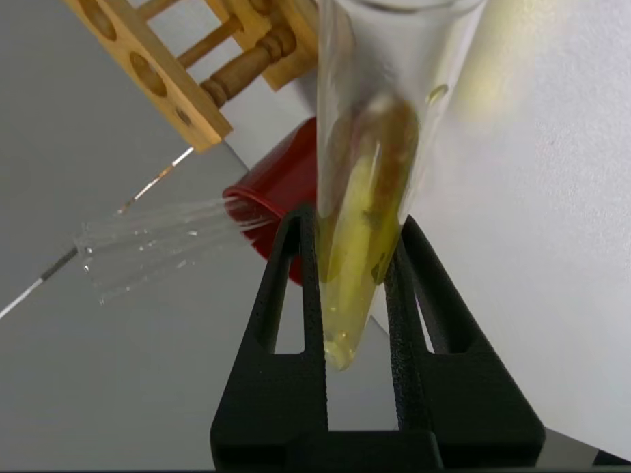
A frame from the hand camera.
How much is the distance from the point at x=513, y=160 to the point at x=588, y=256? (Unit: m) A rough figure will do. 0.07m
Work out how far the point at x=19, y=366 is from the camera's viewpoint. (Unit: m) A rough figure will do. 0.35m
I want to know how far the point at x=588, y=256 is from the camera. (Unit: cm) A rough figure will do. 23cm
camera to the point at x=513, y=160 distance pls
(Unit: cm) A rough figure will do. 21cm
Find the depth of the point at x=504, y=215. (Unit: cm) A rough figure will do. 24cm
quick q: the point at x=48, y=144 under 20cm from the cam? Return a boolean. false
